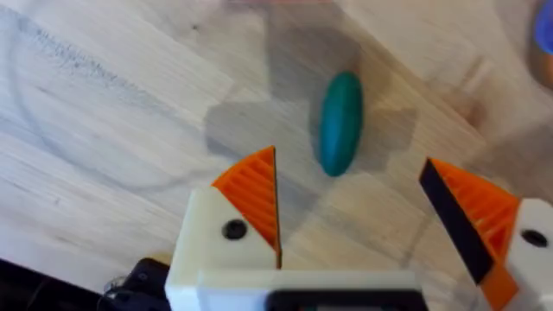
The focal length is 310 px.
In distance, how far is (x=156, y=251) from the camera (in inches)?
12.31

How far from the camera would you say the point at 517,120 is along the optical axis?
0.29 m

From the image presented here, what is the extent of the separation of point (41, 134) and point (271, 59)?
19.4 cm

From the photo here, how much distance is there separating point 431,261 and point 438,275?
0.087 ft

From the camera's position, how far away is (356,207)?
31.5 centimetres

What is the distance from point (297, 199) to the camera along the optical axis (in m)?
0.30

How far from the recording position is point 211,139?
0.882 ft

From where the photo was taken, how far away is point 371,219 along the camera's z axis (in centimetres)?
32.4

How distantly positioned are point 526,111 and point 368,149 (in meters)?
0.15

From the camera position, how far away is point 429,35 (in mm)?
253

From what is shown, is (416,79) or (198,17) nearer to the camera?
(198,17)

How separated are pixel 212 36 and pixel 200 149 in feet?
0.30

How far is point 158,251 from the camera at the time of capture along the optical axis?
0.31m

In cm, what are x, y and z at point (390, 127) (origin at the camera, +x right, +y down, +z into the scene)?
(10.4, -2.8, 28.2)

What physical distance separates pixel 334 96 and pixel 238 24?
0.09m

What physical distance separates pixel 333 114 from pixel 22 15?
23.1cm

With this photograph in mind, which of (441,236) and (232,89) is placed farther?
(441,236)

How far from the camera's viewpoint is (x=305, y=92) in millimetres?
261

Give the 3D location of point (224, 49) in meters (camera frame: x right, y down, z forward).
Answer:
(-0.038, -0.083, 0.241)

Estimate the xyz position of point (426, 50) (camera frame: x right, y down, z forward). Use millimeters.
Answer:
(125, -89, 258)

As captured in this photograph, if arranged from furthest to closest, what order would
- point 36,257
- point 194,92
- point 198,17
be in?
point 36,257, point 194,92, point 198,17

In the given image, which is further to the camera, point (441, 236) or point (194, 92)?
point (441, 236)

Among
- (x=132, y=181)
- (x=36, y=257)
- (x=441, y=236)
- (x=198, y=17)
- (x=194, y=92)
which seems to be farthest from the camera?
(x=441, y=236)
